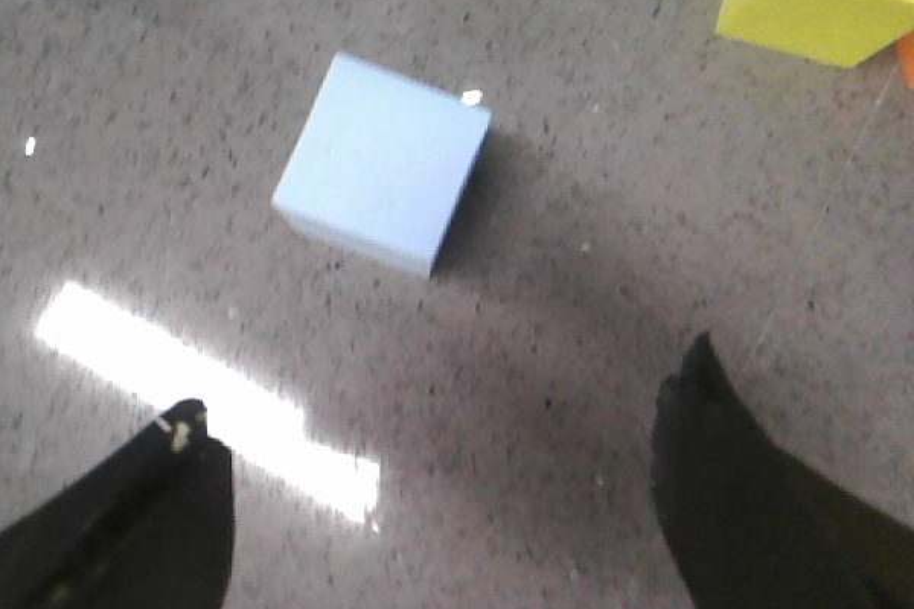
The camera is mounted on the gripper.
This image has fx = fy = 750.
(1) How far away along the pointing direction is the resting block at x=381, y=163 from the gripper fingertips? Round it.
Solution: Around 0.15 m.
(2) The resting block at x=381, y=163 is on the left or the right of the end effector?
Solution: Left.
